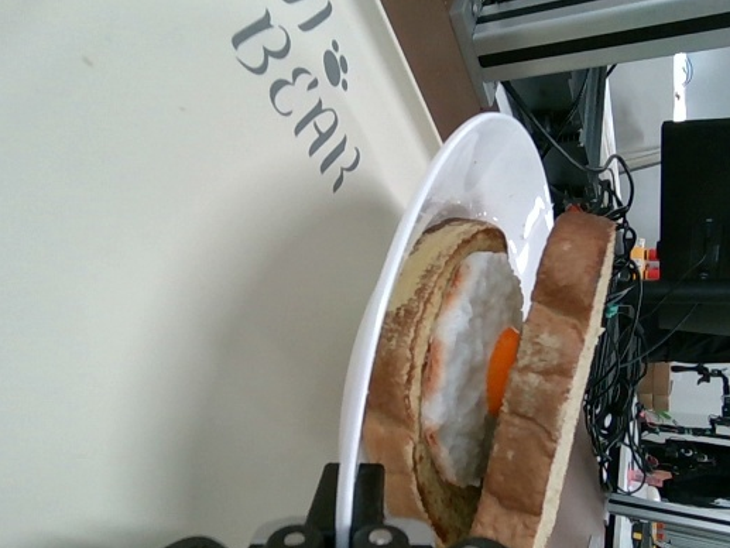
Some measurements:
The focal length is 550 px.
The fried egg at pixel (473, 366) has a depth from the camera of 19.2 centimetres.
In the real scene, the point at (123, 237) and the fried egg at pixel (473, 366) are separated by 12.0 centimetres, point to point.
Taking depth into account, the point at (682, 151) and the point at (509, 68) are 56.3 centimetres apart.
Going straight from the point at (239, 250) to the point at (316, 150) covers 6.1 centimetres.
From the point at (195, 362) to the point at (57, 543) it is 5.7 centimetres.
